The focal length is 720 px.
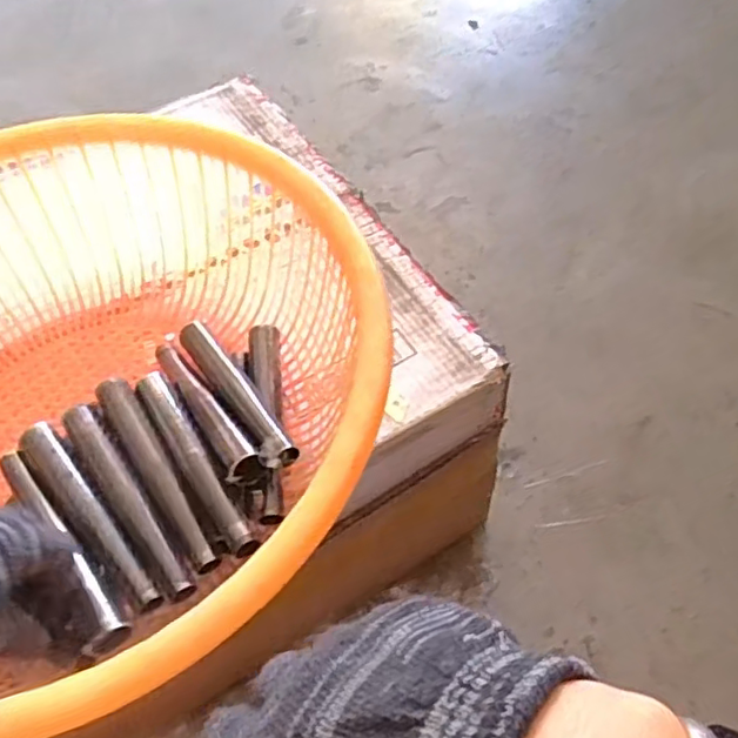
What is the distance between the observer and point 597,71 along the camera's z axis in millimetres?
1125

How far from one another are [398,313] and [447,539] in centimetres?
26.7

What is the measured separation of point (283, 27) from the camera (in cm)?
127.7

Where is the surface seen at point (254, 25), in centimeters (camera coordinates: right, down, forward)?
(-20.5, -61.5, 128.2)

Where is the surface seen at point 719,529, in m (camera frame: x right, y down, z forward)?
(0.363, 0.166, 0.742)

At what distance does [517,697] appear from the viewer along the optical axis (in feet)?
0.60

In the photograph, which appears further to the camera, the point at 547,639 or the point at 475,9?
the point at 475,9

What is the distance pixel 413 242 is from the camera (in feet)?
3.00

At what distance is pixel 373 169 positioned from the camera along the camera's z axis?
1048mm

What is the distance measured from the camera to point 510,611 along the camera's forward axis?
2.347 ft

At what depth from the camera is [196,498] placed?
0.44 metres

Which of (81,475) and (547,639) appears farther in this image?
(547,639)

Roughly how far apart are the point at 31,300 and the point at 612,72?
941 millimetres

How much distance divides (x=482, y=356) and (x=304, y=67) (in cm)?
86.5

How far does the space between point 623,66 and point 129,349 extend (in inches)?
36.78

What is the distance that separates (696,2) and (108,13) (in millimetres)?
1018

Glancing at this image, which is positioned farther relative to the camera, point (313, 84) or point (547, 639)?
point (313, 84)

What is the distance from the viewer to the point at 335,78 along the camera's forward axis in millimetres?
1181

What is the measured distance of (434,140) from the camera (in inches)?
42.23

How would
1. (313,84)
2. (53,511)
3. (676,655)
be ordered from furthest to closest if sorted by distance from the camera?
(313,84) → (676,655) → (53,511)

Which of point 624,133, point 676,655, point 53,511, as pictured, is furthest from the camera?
point 624,133

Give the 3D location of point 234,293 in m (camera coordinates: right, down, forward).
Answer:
(-0.106, -0.060, 0.564)

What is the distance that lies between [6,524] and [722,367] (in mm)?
748
